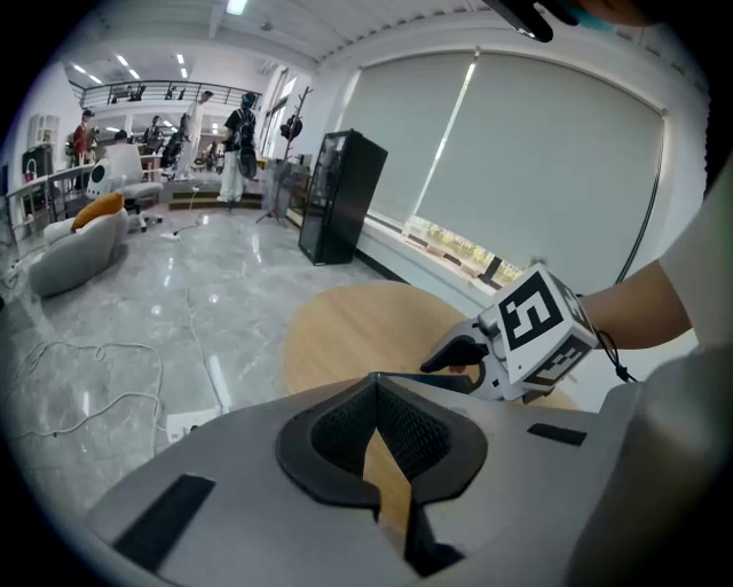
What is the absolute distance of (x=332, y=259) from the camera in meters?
1.47

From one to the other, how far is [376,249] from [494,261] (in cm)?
102.5

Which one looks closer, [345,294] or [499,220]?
[345,294]

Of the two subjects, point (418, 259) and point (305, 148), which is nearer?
point (418, 259)

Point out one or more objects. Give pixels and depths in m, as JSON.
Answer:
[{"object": "black cabinet", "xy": [338, 195], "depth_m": 1.141}]

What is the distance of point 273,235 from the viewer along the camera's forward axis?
1638 mm

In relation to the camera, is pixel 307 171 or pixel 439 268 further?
pixel 307 171

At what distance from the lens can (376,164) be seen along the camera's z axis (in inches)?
45.96

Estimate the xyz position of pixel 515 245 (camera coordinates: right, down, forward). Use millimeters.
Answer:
(1037, -323, 1015)

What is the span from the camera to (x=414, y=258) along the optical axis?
4.522 ft

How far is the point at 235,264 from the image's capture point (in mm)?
1024

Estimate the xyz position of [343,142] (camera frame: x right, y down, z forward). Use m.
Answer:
(-0.195, -1.008, 0.958)

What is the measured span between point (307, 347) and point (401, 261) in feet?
4.34

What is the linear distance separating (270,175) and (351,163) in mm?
1679

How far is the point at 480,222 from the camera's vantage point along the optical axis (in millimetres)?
1157

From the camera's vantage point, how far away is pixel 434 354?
0.775ft

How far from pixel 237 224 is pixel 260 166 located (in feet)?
8.28

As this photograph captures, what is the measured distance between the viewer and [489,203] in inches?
42.36
